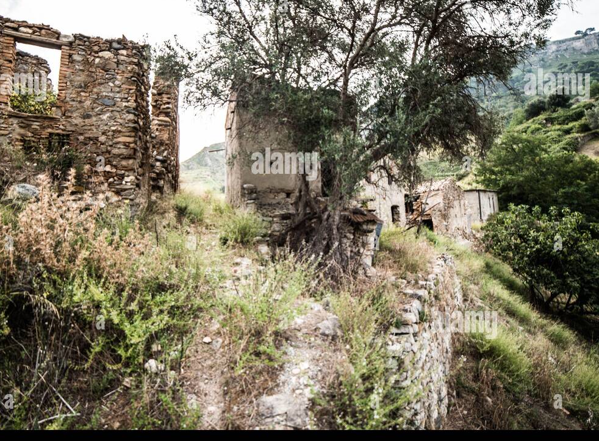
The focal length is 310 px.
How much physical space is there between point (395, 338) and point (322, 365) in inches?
59.5

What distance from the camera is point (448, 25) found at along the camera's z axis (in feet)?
22.6

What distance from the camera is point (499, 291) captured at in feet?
41.5

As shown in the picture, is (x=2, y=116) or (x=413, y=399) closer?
(x=413, y=399)

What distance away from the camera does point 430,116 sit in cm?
599

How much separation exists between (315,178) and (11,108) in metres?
7.13

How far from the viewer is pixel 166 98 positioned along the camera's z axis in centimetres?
915

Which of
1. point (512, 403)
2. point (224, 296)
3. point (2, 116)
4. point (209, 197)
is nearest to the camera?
point (224, 296)

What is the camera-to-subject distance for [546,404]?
25.7ft

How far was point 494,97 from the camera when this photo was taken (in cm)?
769

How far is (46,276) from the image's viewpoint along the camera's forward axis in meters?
3.22

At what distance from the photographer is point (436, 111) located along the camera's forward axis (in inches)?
234

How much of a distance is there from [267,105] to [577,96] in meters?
58.9

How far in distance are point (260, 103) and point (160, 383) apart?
538 centimetres

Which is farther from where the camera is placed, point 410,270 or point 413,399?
point 410,270

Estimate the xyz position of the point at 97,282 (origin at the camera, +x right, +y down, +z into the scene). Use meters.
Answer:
(-2.27, 0.68, 3.45)

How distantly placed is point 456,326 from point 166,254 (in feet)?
24.3

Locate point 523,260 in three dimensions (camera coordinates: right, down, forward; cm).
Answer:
(971, 166, 1433)

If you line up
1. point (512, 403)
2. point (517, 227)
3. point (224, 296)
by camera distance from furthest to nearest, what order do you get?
point (517, 227) → point (512, 403) → point (224, 296)

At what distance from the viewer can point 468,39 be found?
7021 millimetres

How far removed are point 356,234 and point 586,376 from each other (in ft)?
24.5

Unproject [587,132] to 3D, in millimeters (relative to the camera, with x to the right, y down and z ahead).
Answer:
(33046, -10427, 36828)
